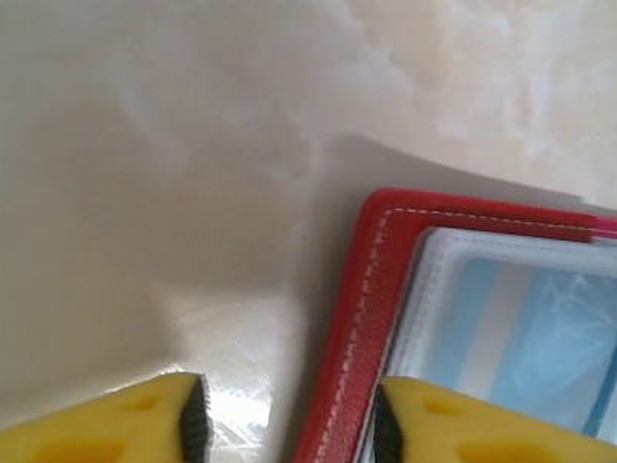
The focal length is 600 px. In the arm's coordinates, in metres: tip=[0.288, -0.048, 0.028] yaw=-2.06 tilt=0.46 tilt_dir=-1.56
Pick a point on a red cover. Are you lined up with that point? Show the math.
Red cover: at (395, 217)
Going straight down, the gripper lands at: (255, 355)
Gap right in the image ~ 0.024 m
Gap up in the image ~ 0.025 m
Image right, in the arm's axes = (cos(yaw), sin(yaw)) = (cos(-2.06), sin(-2.06)) = (-0.470, -0.883)
Image up, in the arm's axes = (-sin(yaw), cos(yaw)) = (0.883, -0.470)
Move = gap right * image right + gap up * image up = 0.024 * (-0.470, -0.883) + 0.025 * (0.883, -0.470) = (0.011, -0.033) m
Target = tip + move = (0.288, -0.048) + (0.011, -0.033) = (0.299, -0.081) m
Distance to move = sqrt(0.011**2 + (-0.033)**2) = 0.035 m
Lined up (within 0.02 m)? 0.035 >= 0.02, so no
